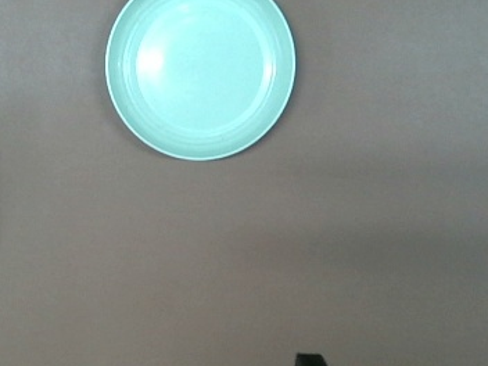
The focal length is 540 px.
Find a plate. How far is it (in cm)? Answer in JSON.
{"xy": [201, 50], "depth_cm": 57.9}
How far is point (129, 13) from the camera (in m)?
0.561
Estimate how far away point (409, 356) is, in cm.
62.8
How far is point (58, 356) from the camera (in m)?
0.645
